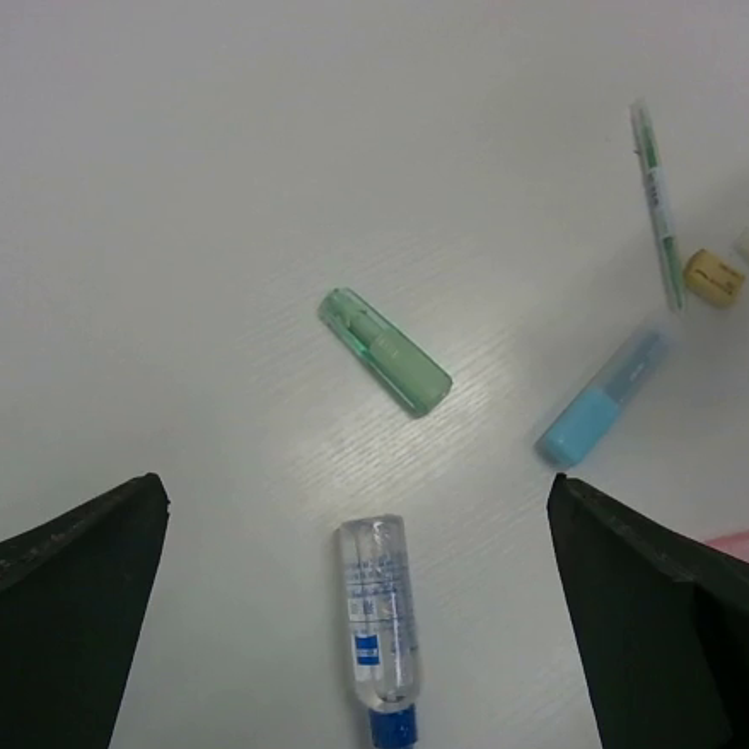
Hooking the blue marker at 592,410 and towing it rightward across the picture would take it which way, away from the centre or toward the centre?
A) away from the centre
B) toward the centre
Answer: A
Counting pixel columns from the left edge, does the pale green marker at 638,111 come before the middle column?
A) no
B) yes
Answer: A
